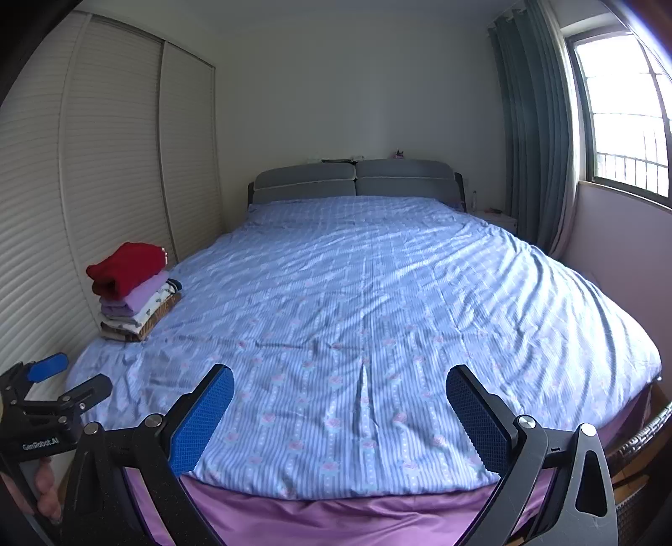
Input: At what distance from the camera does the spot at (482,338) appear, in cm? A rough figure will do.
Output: 50 centimeters
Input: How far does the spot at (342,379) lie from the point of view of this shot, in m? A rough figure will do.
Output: 0.45 meters
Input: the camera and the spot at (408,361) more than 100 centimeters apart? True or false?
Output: False
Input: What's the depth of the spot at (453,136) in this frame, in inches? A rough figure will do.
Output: 80 inches
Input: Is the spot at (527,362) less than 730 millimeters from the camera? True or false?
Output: True
